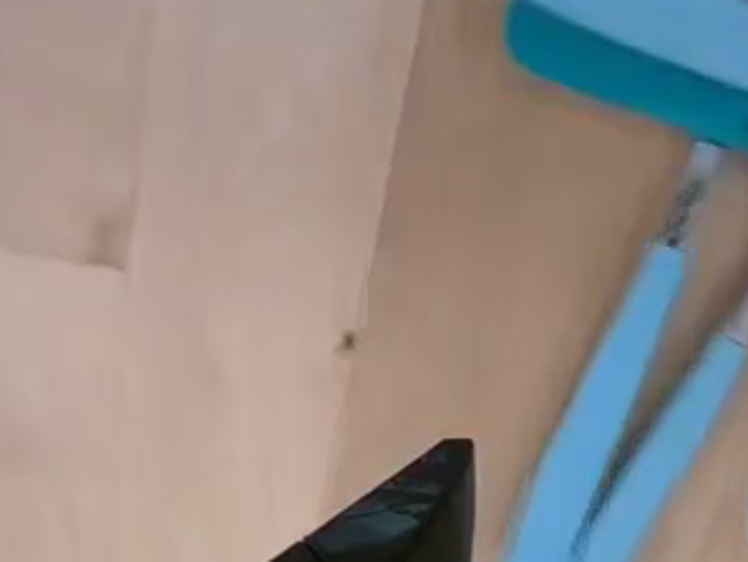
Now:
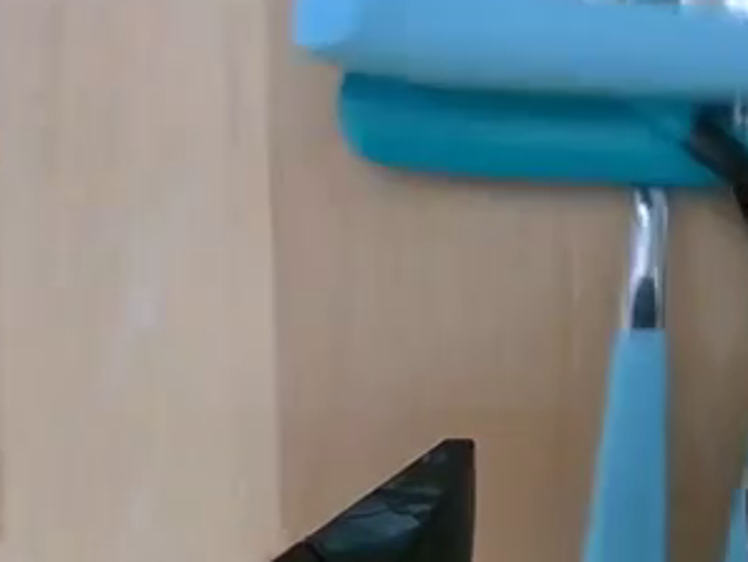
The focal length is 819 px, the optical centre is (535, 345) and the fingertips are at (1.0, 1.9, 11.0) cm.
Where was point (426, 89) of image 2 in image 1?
[588, 33]
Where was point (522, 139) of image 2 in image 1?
[644, 90]
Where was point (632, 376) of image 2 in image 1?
[655, 279]
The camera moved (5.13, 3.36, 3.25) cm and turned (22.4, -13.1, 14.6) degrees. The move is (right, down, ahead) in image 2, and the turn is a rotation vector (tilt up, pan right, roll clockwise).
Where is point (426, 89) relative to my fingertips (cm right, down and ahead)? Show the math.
In image 1: (588, 33)
Lens distortion: small
Corrected for the turn = (588, 33) rotated by (-22.4, 13.1, -14.6) degrees = (733, 334)
Shift in x = 733 - 426 = 307 px
Pixels from centre = 733 - 535 = 198 px
Depth = (focal length * move right - pixels from centre * move ahead) / shift = (819 * 5.13 - 198 * 3.25) / 307 = (4201.47 - 643.5) / 307 = 3557.97 / 307 = 11.6 cm
Right of the camera = (x - centre x) * depth / focal length = (426 - 535) * 11.6 / 819 = -1.5 cm
Down from the camera = (y - centre y) * depth / focal length = (89 - 345) * 11.6 / 819 = -3.6 cm
From the fingertips = (right, down, depth) - fingertips = (-1.5, -3.6, 11.6) - (1.0, 1.9, 11.0) = (-2.5, -5.5, 0.6) cm
Between the fingers? no
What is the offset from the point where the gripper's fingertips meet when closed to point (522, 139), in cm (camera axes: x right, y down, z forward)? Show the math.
In image 1: (644, 90)
Lens distortion: small
Corrected for the turn = (644, 90) rotated by (-22.4, 13.1, -14.6) degrees = (805, 368)
Shift in x = 805 - 522 = 283 px
Pixels from centre = 805 - 535 = 270 px
Depth = (focal length * move right - pixels from centre * move ahead) / shift = (819 * 5.13 - 270 * 3.25) / 283 = (4201.47 - 877.5) / 283 = 3323.97 / 283 = 11.7 cm
Right of the camera = (x - centre x) * depth / focal length = (522 - 535) * 11.7 / 819 = -0.2 cm
Down from the camera = (y - centre y) * depth / focal length = (139 - 345) * 11.7 / 819 = -2.9 cm
From the fingertips = (right, down, depth) - fingertips = (-0.2, -2.9, 11.7) - (1.0, 1.9, 11.0) = (-1.2, -4.8, 0.7) cm
Between the fingers? no
